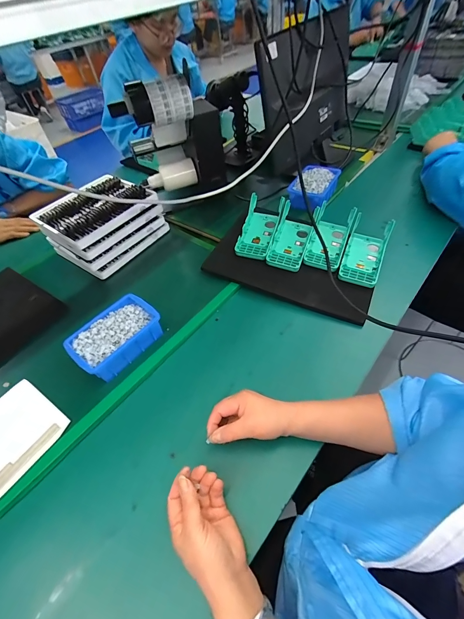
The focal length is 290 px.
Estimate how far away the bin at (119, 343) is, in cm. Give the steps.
Edge pixels: (80, 367), (153, 307)
Actual size ≈ 17.1 cm
Size in pixels = sqrt((153 - 80)^2 + (367 - 307)^2) = 94 px
Distance = focal length * actual size / size in pixels = 290 * 17.1 / 94 = 52.8 cm
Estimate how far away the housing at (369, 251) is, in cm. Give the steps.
Edge pixels: (390, 220), (369, 288)
Actual size ≈ 14.9 cm
Size in pixels = sqrt((390 - 369)^2 + (288 - 220)^2) = 71 px
Distance = focal length * actual size / size in pixels = 290 * 14.9 / 71 = 60.9 cm
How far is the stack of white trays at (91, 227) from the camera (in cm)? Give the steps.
Edge pixels: (58, 255), (148, 189)
Actual size ≈ 27.2 cm
Size in pixels = sqrt((148 - 58)^2 + (255 - 189)^2) = 112 px
Distance = focal length * actual size / size in pixels = 290 * 27.2 / 112 = 70.4 cm
